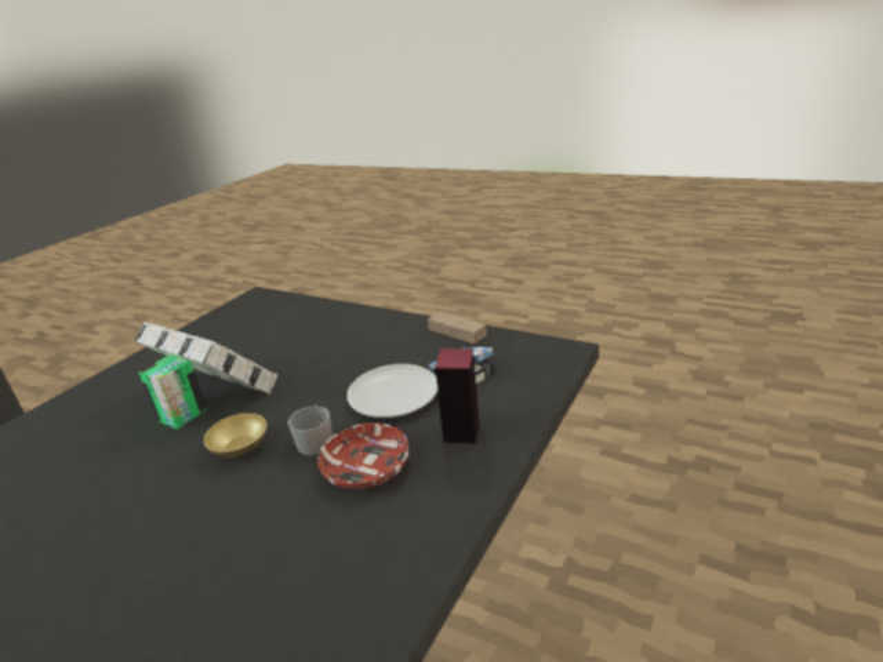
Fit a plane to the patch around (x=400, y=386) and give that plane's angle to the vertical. 90°
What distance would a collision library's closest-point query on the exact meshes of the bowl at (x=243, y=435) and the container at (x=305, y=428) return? 37 mm
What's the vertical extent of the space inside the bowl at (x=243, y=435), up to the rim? 23 mm
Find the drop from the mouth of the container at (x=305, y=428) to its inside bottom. 34 mm
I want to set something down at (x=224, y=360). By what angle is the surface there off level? 90°
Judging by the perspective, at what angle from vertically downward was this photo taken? 62°
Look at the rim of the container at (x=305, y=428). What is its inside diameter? 50 mm
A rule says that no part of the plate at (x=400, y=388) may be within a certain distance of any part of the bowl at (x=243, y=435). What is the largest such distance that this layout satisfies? 116 mm
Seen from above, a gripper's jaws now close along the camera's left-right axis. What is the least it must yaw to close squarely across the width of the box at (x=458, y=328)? 47°
